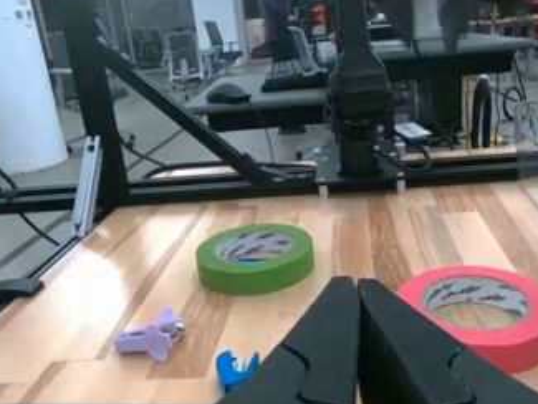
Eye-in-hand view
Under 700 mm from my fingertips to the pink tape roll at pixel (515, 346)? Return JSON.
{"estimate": true}

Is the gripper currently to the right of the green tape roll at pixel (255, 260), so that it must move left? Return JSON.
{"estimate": true}

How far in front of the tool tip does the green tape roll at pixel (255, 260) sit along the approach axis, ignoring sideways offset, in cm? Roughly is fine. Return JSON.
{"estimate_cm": 37}

